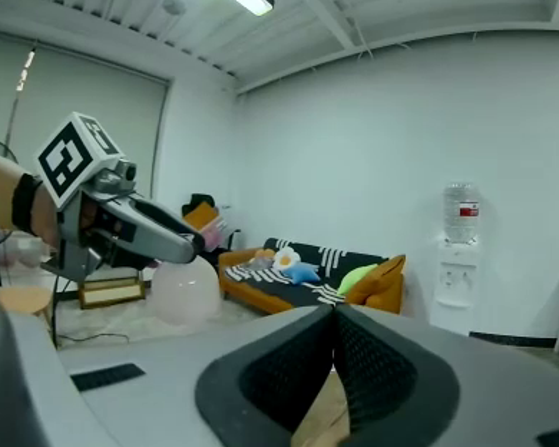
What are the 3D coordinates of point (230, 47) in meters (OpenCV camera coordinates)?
(-0.759, -2.175, 2.285)

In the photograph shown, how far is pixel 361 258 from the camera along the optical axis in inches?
74.76

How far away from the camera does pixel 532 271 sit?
0.94 metres

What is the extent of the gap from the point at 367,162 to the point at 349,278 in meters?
1.08

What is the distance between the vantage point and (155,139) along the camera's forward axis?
8.656ft

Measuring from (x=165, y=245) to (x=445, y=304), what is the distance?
5.599ft

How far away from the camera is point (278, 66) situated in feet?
8.05

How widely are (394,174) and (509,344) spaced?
6.001 ft

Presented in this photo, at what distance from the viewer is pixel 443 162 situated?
137.9 centimetres

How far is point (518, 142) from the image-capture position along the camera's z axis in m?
0.93

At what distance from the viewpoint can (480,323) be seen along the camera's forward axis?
4.047ft

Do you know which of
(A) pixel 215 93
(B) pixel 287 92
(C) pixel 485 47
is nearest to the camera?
(C) pixel 485 47

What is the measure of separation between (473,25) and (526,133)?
1.09 m

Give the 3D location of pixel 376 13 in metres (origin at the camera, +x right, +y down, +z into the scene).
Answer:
(0.801, -2.000, 1.335)

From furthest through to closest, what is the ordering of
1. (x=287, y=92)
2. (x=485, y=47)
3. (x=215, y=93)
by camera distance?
1. (x=215, y=93)
2. (x=287, y=92)
3. (x=485, y=47)

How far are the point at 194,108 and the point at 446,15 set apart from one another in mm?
3154

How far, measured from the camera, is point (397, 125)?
1618mm

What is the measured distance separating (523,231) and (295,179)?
2271 mm

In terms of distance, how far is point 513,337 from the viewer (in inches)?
40.49

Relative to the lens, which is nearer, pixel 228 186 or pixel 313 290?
pixel 313 290

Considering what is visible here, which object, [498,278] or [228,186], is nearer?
[498,278]

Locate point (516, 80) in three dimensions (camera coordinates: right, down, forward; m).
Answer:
(1.878, -1.140, 0.832)
